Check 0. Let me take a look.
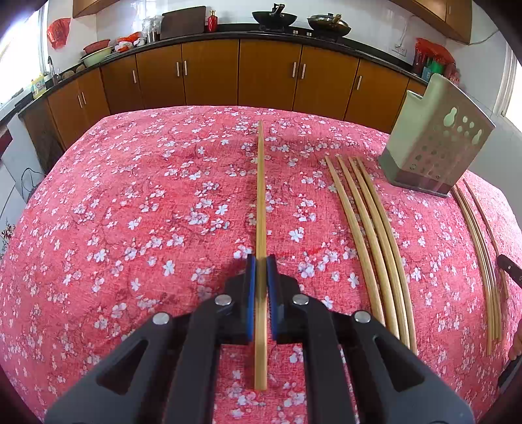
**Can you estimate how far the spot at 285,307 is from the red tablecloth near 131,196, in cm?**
16.3 centimeters

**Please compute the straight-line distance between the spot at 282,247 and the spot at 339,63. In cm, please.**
133.7 centimeters

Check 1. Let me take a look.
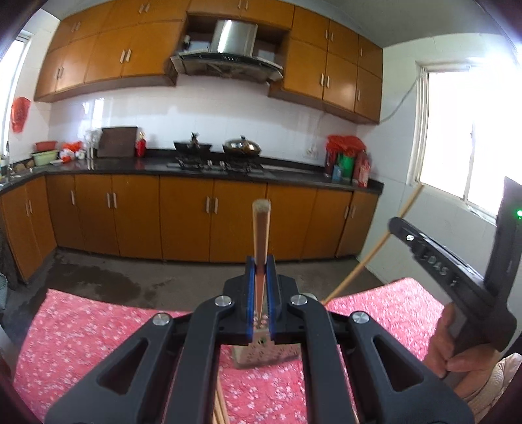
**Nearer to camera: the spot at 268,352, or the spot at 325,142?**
The spot at 268,352

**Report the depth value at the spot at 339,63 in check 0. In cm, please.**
92.3 centimeters

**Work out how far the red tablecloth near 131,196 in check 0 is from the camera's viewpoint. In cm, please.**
15.7 centimeters

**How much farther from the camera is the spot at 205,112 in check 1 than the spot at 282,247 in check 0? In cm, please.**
149.3 centimeters

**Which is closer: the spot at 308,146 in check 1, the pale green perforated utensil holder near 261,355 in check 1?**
The pale green perforated utensil holder near 261,355 in check 1

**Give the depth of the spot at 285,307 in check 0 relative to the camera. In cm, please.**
7.3 centimeters

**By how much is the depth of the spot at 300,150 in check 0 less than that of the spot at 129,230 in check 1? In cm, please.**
105.7 centimeters

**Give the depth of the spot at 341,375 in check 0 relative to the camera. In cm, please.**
3.8 centimeters

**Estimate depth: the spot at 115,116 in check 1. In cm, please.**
139.3 centimeters

